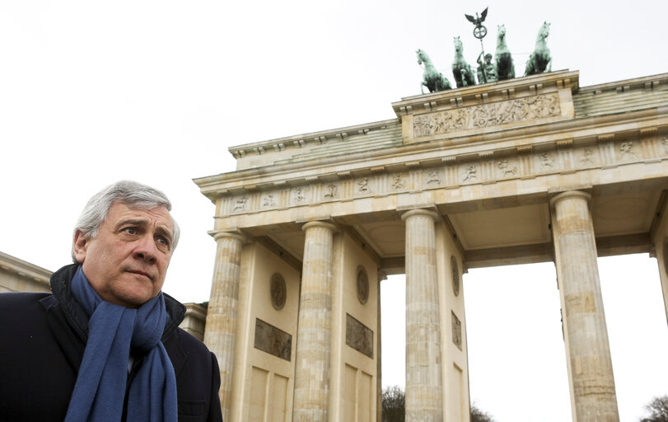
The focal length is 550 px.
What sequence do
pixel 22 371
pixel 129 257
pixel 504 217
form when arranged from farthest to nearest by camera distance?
pixel 504 217
pixel 129 257
pixel 22 371

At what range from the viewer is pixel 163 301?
7.63 ft

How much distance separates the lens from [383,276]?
28.7 m

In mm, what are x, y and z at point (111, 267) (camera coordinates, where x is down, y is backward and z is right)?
(222, -2184, -875)

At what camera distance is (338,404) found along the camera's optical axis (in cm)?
2092

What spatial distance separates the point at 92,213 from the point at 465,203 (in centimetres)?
1969

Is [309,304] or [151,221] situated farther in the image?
[309,304]

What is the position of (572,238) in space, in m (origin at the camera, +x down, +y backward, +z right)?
(0.95, -19.11, 8.20)

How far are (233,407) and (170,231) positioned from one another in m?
21.3

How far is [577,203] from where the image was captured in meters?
19.5

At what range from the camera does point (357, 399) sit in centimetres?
2314

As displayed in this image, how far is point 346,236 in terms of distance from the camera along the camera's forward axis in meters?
23.9

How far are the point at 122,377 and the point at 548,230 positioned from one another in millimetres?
25772

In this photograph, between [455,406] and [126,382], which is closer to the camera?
[126,382]

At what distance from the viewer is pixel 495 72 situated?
25.6 metres

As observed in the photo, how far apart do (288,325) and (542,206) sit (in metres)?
12.8

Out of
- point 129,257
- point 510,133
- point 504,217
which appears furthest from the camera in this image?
point 504,217

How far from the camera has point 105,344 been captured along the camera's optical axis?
194 cm

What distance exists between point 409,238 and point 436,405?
601 cm

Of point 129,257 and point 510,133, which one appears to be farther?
point 510,133

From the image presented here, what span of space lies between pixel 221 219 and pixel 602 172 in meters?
15.3

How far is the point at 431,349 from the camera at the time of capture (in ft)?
63.4

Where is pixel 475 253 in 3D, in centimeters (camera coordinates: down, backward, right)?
(211, -2758, 704)
